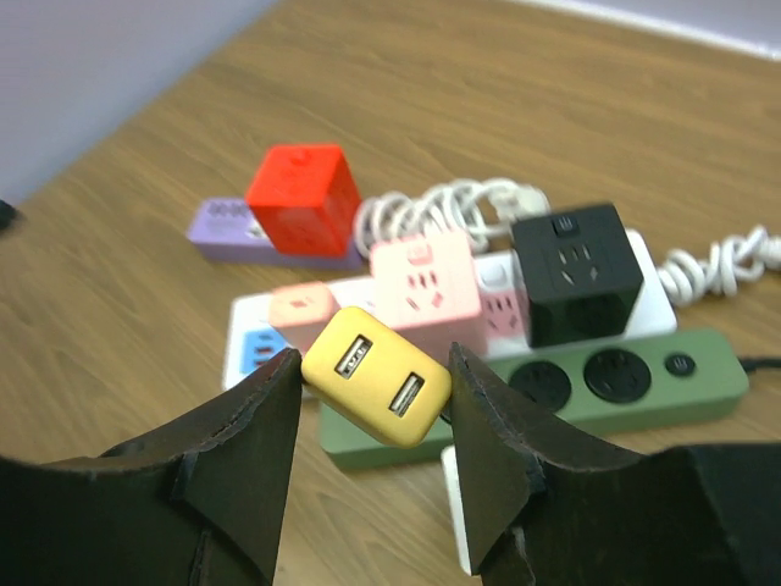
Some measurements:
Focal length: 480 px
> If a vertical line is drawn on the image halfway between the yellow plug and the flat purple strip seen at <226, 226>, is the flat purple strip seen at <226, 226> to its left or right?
left
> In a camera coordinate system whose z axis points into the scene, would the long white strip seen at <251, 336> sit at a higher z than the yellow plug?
yes
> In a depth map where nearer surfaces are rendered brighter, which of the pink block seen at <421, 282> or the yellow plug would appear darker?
the pink block
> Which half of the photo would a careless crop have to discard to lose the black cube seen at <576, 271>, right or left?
right
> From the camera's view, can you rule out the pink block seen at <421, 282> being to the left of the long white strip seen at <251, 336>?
yes
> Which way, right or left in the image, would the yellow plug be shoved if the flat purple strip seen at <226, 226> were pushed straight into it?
right
